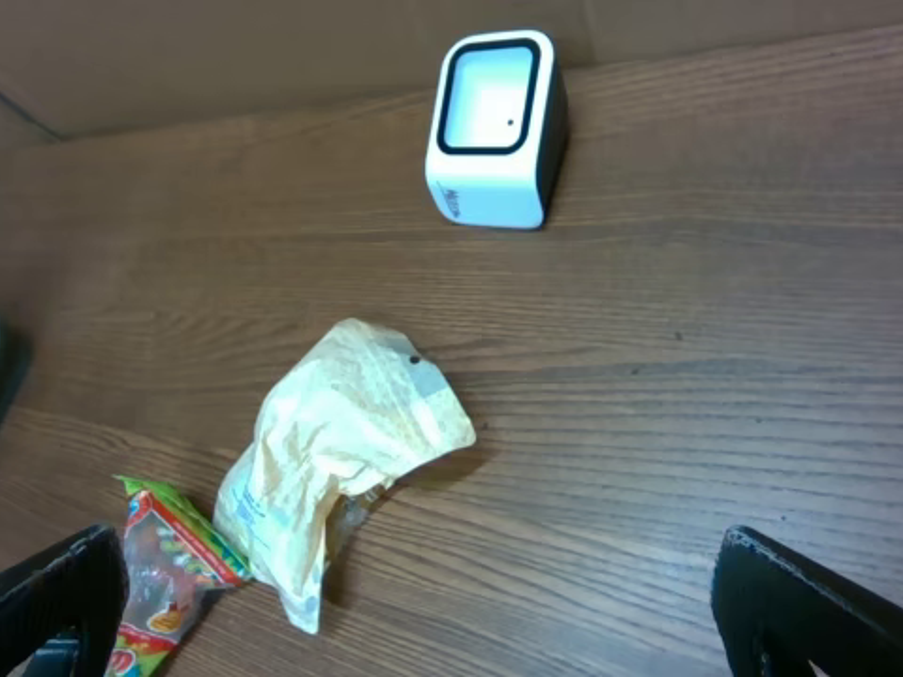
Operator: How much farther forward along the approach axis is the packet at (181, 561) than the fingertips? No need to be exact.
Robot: 25 cm
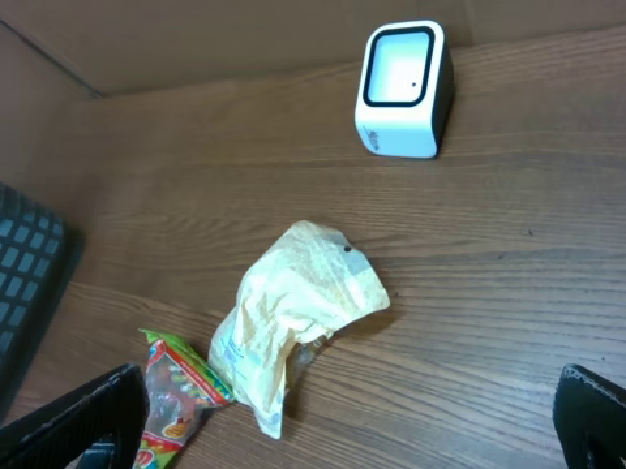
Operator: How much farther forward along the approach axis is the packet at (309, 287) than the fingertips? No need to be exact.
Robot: 27 cm
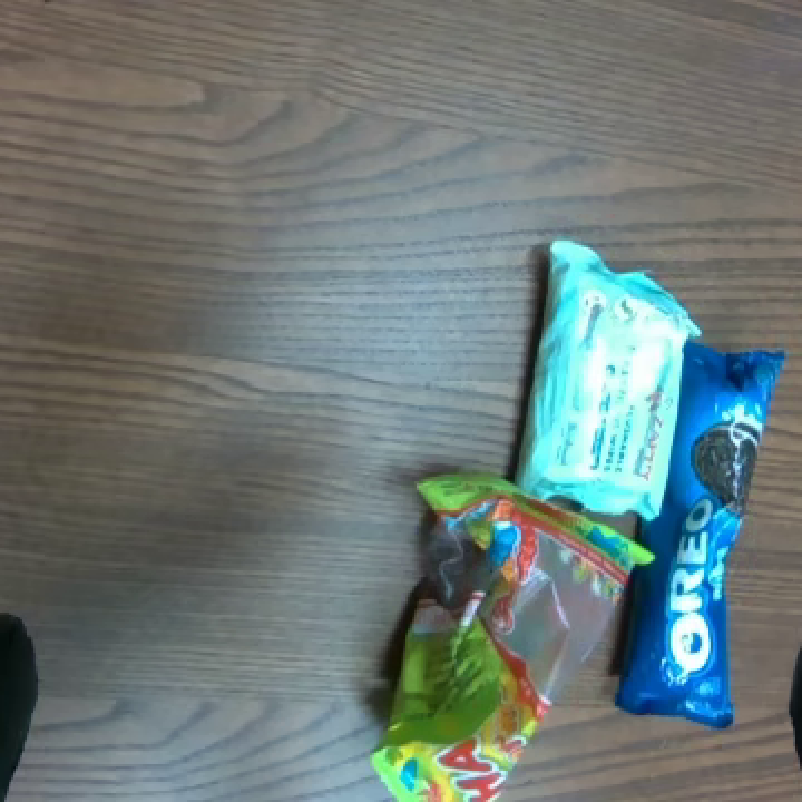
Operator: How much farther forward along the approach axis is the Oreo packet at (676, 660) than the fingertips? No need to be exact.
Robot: 19 cm
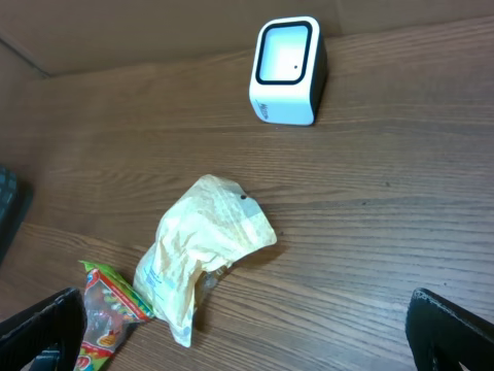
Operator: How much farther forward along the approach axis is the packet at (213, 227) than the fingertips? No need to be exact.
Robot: 27 cm
